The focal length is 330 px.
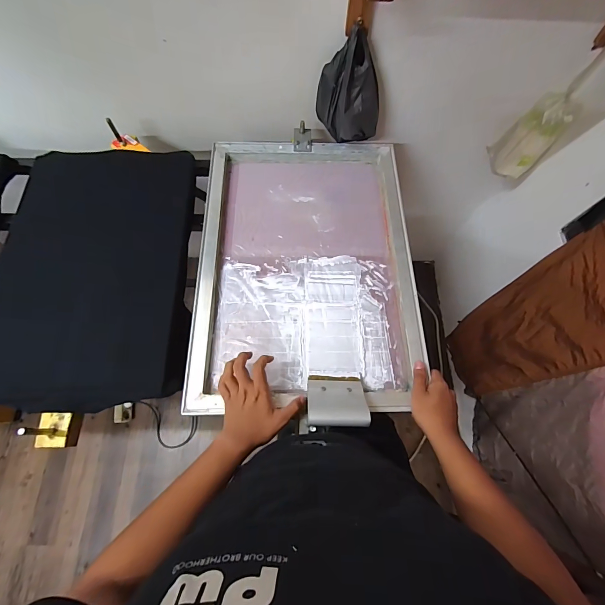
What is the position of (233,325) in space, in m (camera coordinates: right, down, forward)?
(-0.143, 0.048, 0.681)

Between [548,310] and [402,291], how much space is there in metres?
0.494

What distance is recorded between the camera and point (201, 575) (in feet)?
0.735

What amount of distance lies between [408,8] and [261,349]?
1035mm

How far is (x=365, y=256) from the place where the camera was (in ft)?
2.489

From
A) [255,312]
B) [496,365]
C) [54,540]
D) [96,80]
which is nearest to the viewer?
[255,312]

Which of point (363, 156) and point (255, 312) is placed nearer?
point (255, 312)

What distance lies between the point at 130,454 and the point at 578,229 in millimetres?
1713

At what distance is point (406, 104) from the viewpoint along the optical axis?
112.6 cm

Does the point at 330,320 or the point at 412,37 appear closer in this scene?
the point at 330,320

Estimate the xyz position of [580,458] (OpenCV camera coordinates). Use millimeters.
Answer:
(617, 346, 733)

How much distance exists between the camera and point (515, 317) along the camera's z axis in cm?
100.6

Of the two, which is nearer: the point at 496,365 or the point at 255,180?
the point at 255,180

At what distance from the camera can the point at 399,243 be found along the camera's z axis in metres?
0.746

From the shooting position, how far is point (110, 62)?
0.837 metres

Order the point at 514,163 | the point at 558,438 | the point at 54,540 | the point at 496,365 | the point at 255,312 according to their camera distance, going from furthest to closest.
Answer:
the point at 54,540
the point at 496,365
the point at 514,163
the point at 558,438
the point at 255,312

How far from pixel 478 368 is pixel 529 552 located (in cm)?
87.2

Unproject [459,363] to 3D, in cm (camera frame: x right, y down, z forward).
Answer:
(61.9, 23.9, 130.3)

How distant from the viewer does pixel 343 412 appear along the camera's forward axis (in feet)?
1.805

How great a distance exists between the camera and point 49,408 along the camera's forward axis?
24.78 inches

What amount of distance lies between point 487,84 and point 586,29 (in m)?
0.243

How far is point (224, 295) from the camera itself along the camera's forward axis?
27.89 inches

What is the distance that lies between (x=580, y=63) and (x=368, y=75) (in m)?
0.503
